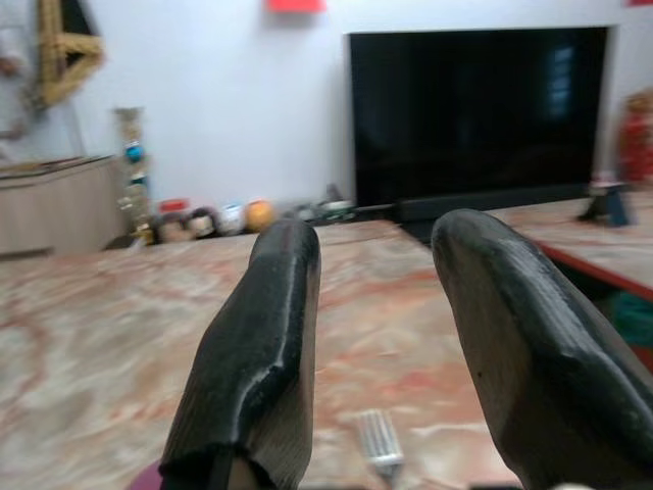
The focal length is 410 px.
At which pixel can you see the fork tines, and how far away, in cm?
(380, 439), 33.7 cm

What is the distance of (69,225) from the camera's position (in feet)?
3.62

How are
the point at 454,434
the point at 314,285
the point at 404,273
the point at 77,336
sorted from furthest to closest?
the point at 404,273 > the point at 77,336 > the point at 454,434 > the point at 314,285

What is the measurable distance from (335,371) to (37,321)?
47.0cm

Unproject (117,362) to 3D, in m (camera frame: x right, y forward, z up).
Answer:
(-0.242, 0.480, -0.142)

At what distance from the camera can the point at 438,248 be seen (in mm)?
102

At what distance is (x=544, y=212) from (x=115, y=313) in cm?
93.2

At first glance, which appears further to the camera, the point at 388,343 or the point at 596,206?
the point at 596,206

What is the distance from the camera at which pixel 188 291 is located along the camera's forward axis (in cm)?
67.0

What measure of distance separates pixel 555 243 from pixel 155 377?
0.73 metres

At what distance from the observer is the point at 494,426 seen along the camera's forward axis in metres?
0.08

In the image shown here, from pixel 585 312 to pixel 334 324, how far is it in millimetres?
482

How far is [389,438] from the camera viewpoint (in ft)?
1.11

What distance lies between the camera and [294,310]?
65 mm

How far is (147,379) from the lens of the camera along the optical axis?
44.2 cm

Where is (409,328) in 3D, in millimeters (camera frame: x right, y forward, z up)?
(108, 510, -108)

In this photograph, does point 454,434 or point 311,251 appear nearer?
point 311,251

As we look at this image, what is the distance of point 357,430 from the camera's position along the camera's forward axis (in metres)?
0.35
